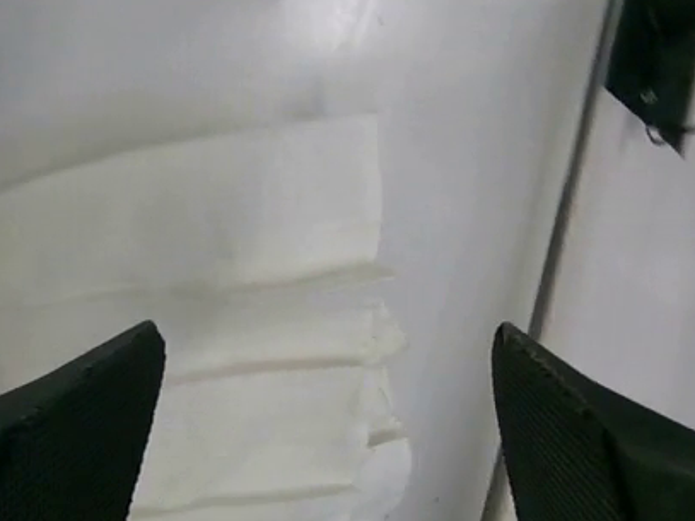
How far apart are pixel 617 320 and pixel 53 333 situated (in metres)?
0.42

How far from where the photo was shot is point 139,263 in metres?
0.34

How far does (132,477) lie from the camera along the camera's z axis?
0.13 meters

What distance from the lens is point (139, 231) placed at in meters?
0.34

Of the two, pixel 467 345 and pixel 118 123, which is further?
pixel 467 345

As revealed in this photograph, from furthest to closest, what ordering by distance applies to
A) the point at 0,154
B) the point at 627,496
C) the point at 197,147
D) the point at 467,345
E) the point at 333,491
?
1. the point at 467,345
2. the point at 333,491
3. the point at 197,147
4. the point at 0,154
5. the point at 627,496

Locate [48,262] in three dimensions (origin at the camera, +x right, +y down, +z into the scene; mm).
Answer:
(-141, 1, 317)

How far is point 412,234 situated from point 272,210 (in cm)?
10.5

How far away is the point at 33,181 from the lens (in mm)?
312

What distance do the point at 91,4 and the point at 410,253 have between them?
0.23 metres

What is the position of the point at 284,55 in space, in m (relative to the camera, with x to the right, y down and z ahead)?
(-0.036, -0.118, 0.385)

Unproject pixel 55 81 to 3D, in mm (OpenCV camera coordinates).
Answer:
(-139, -86, 319)

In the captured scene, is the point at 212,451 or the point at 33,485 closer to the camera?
the point at 33,485

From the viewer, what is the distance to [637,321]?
55.8 cm

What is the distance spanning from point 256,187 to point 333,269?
6.9 cm

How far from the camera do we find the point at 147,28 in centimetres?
34.2

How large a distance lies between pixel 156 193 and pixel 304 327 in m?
0.11

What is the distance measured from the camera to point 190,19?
0.35 metres

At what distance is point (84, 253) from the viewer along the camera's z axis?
1.064ft

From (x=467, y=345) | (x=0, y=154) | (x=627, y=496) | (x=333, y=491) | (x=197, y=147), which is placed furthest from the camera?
(x=467, y=345)

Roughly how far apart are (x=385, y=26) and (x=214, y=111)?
13.5cm

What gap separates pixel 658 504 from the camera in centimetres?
6.9

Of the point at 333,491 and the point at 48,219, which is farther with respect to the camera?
the point at 333,491
